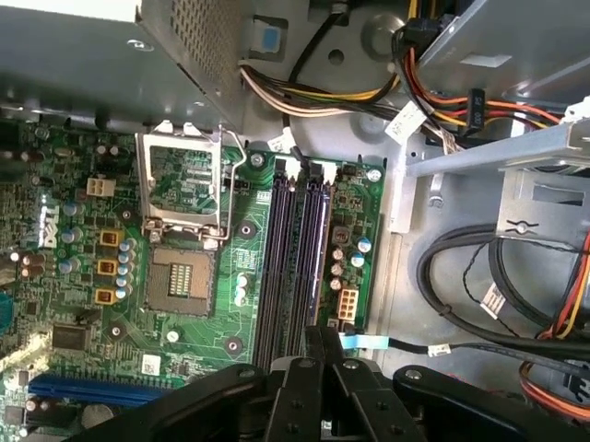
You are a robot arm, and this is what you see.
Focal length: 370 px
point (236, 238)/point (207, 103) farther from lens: point (236, 238)
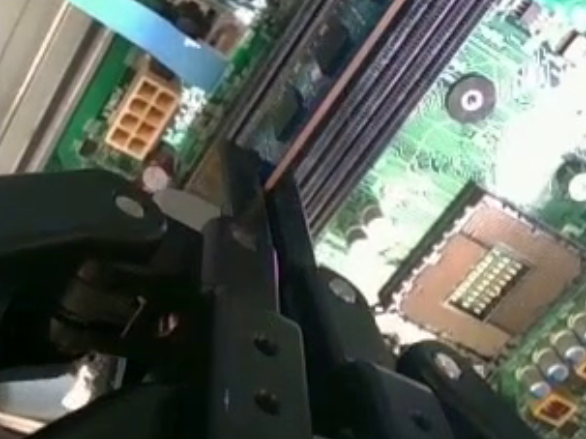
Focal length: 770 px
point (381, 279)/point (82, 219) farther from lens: point (381, 279)
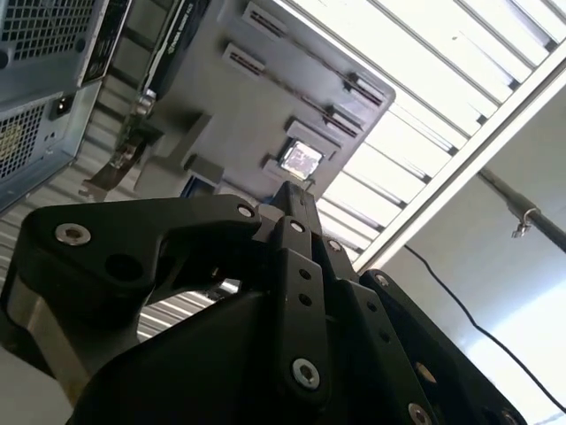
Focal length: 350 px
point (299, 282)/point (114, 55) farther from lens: point (114, 55)
